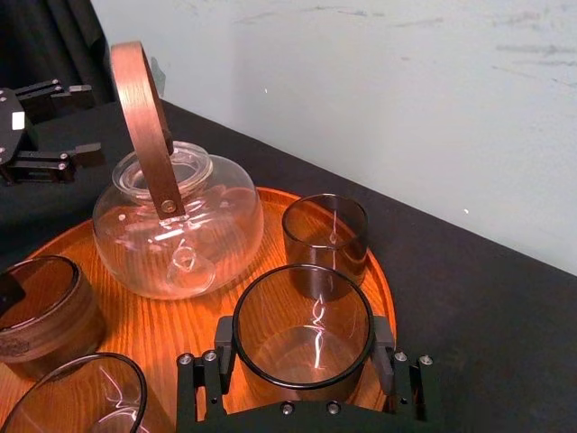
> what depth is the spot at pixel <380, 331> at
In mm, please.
168 mm
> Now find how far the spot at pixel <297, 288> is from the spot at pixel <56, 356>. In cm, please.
17.1 cm
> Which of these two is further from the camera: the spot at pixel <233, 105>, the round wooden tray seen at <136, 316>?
the spot at pixel <233, 105>
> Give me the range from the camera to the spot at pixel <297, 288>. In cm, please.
19.7 cm
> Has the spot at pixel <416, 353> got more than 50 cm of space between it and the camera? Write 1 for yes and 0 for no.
0
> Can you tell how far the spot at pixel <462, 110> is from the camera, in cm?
30.6 cm
